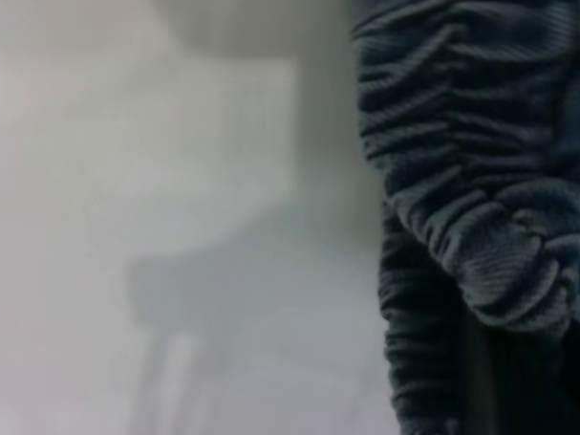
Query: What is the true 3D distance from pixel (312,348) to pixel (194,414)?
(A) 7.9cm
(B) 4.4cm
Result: B
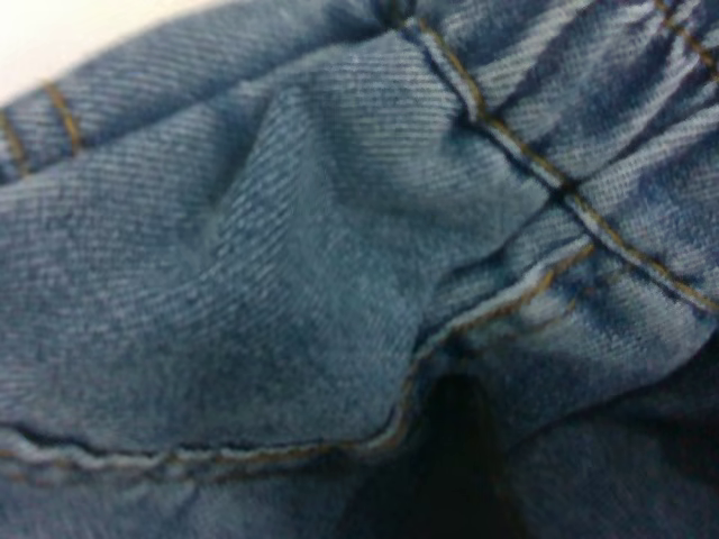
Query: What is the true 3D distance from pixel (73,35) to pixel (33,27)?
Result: 1.0cm
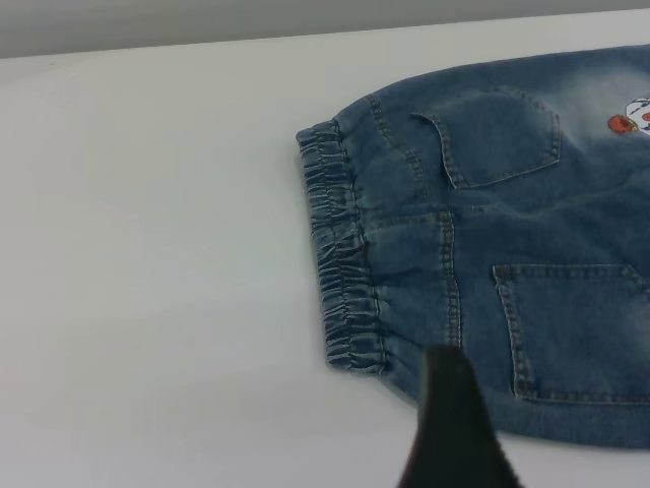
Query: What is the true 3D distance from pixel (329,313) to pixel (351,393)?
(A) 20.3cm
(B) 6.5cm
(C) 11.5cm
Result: B
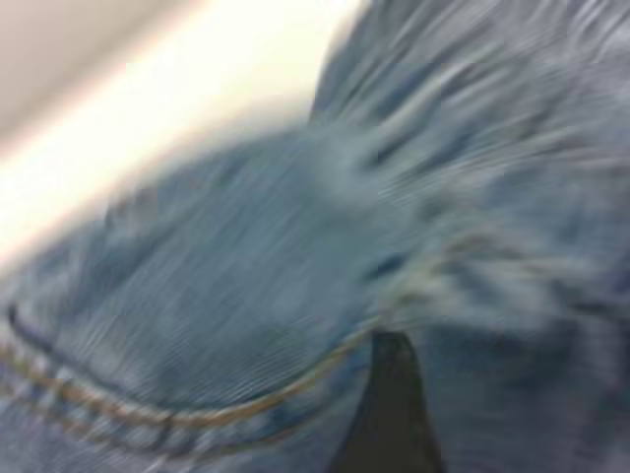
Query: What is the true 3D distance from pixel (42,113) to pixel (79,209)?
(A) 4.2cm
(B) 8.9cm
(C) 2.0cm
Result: A
